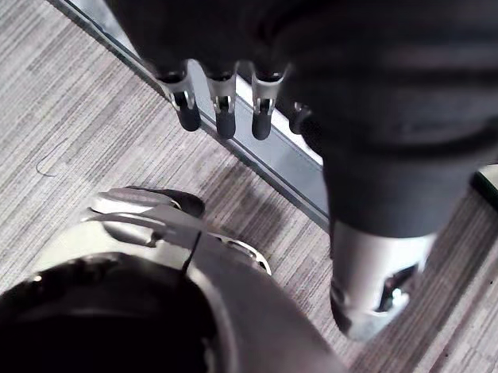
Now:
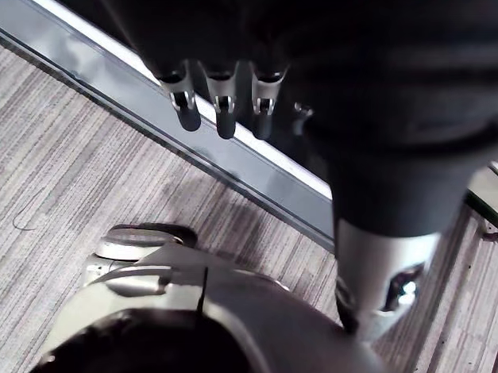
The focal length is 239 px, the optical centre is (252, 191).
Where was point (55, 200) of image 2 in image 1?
[75, 151]
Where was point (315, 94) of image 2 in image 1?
on the gripper
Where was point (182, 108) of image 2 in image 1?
on the gripper
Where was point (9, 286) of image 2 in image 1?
[27, 225]
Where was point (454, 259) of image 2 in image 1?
[475, 272]
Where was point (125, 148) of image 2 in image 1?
[145, 110]
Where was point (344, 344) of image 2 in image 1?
moved
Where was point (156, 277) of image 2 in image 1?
moved
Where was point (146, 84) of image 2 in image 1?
hidden
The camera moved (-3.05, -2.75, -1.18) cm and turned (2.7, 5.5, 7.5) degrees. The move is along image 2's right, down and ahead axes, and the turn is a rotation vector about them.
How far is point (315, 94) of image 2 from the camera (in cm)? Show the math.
Same point in image 1: it moves with the camera, so can't triangulate
Estimated depth ~ 6.3 cm
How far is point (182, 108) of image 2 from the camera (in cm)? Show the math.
Same point in image 1: it moves with the camera, so can't triangulate
Estimated depth ~ 15.2 cm
